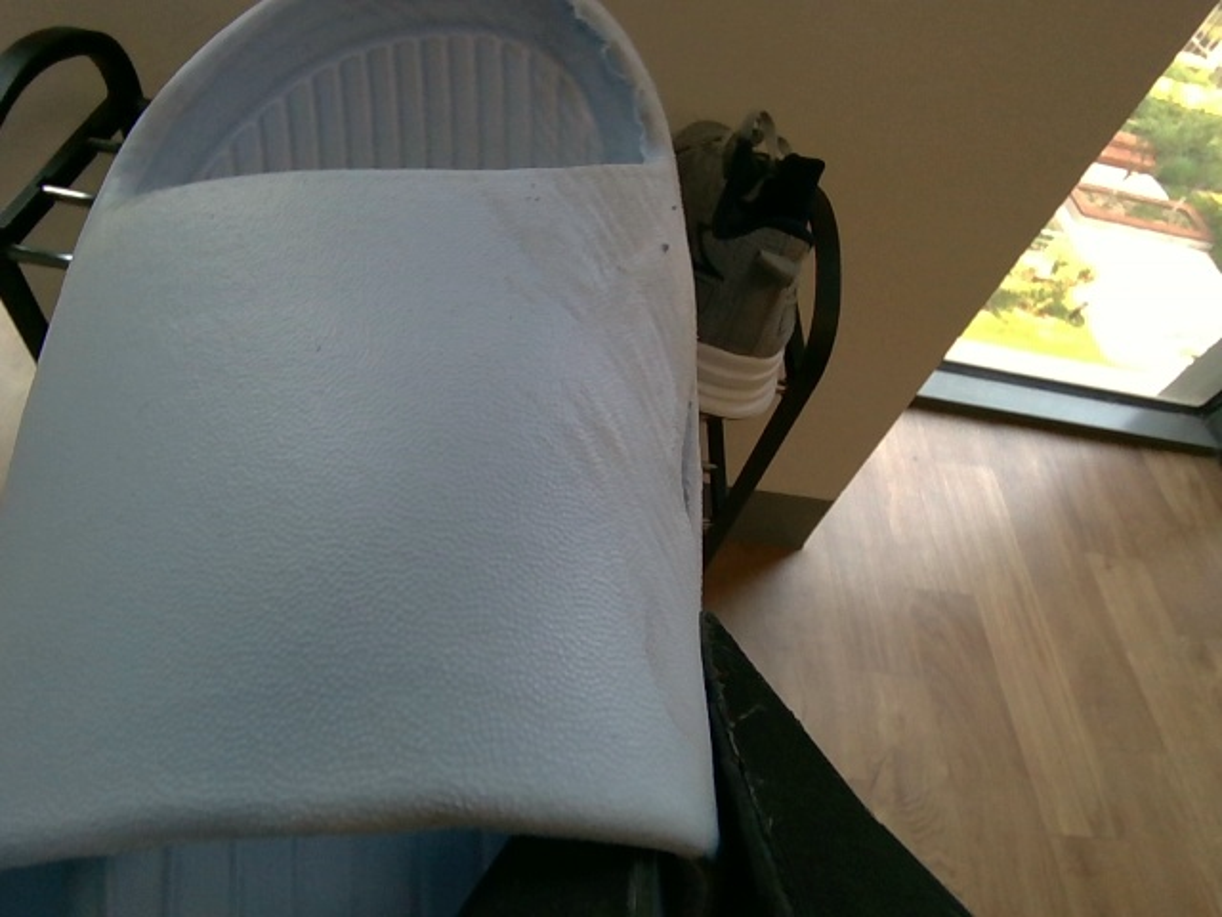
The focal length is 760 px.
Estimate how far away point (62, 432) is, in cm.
7.4
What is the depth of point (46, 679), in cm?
6.3
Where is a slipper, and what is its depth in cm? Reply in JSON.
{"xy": [350, 505], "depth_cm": 6.5}
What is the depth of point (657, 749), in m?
0.068
